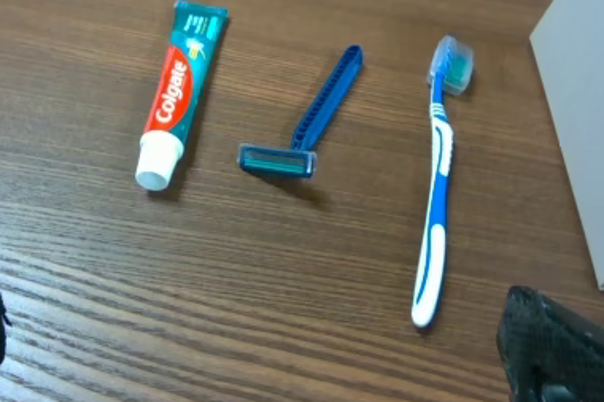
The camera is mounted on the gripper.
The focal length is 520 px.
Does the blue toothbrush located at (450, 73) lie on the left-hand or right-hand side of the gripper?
Right
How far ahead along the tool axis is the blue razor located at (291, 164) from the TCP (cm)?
15.2cm
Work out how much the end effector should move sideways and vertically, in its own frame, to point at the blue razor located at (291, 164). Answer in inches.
Right: 0.7in, down: 2.2in
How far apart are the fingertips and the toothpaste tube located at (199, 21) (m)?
0.250m
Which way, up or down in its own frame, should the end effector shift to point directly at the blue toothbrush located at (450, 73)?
Down
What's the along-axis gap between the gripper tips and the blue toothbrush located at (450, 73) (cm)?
22.5cm
